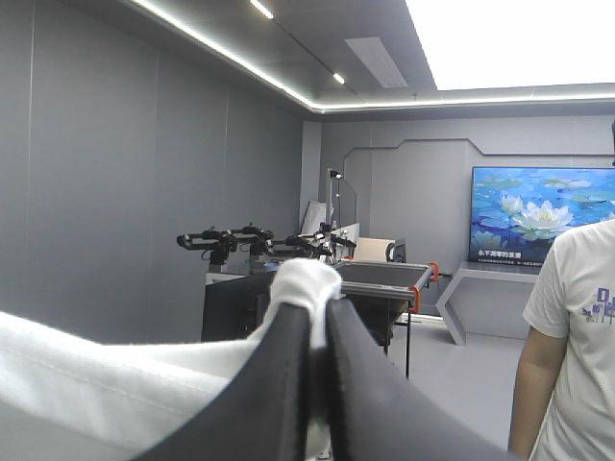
Now find how far the point at (535, 232) is from the point at (264, 385).
a: 5.73 meters b: 8.90 meters
-> a
Now find how far the point at (283, 421) is from the point at (146, 80).
a: 3.74 meters b: 5.64 meters
-> a
Now find how far the point at (84, 316) is from the point at (239, 217).
a: 1.33 meters b: 1.98 meters
-> b
Now determine: the point at (146, 80) or the point at (583, 94), which is farther from the camera?
a: the point at (583, 94) b: the point at (146, 80)
-> a
Please tell me the depth of the point at (283, 421) as seen from the camera.
a: 0.07 meters b: 0.03 meters c: 0.02 meters d: 0.15 meters
-> a
At what distance from the camera does the point at (239, 217) appear?
a: 4.82 meters b: 9.09 meters c: 2.56 meters d: 17.11 meters
-> a
How do the point at (535, 232) and the point at (264, 385) compare, which is closer to the camera?
a: the point at (535, 232) b: the point at (264, 385)
-> b
